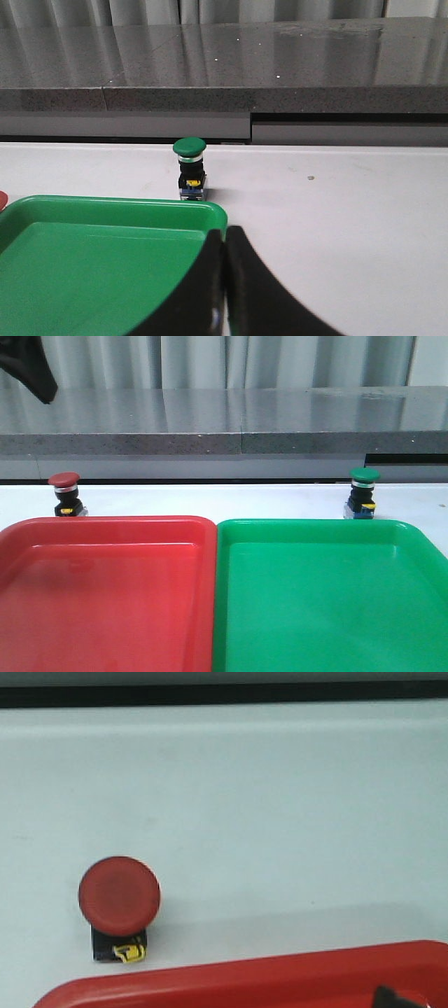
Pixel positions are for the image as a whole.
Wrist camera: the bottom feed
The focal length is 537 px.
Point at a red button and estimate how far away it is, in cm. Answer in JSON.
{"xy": [120, 895], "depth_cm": 25.3}
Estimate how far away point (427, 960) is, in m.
0.30
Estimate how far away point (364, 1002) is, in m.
0.32
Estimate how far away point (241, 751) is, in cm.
37.2
